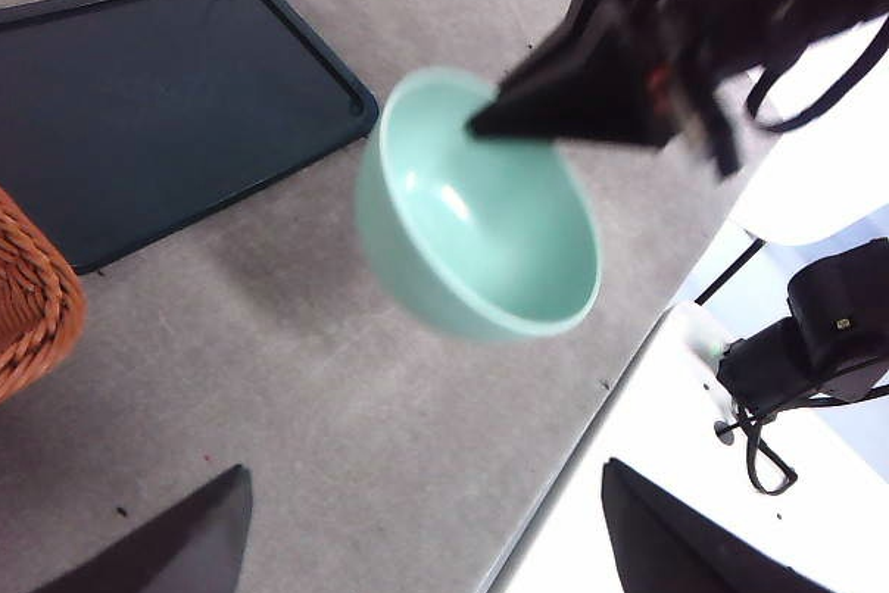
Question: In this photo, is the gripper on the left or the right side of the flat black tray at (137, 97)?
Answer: right

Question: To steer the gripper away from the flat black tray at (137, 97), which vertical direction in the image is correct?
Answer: down

